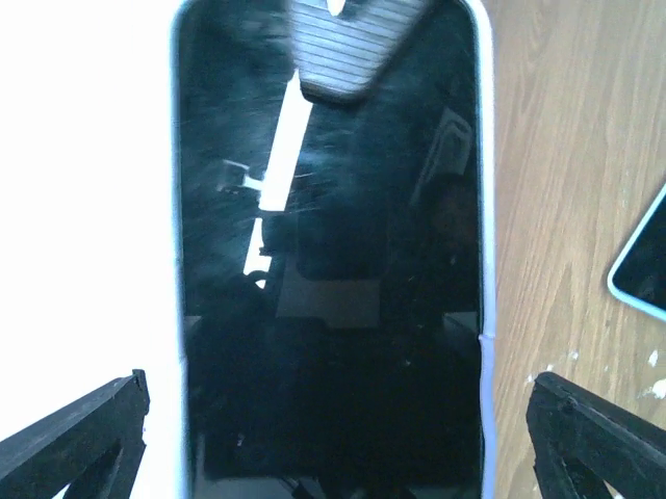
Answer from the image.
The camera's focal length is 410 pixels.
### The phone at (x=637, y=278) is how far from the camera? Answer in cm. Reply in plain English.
Looking through the camera, the phone at (x=637, y=278) is about 28.8 cm away.

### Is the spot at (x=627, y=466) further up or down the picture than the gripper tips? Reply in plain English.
In the picture, the spot at (x=627, y=466) appears further down.

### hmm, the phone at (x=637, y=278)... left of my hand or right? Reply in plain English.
Aligning the TCP with the phone at (x=637, y=278) requires a shift to the right.

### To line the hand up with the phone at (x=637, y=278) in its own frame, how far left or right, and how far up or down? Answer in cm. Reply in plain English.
The alignment correction needed for the phone at (x=637, y=278) in the gripper's frame is 21.7 cm right and 6.8 cm down.

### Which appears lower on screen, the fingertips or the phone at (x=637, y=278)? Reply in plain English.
The fingertips are lower in the image.

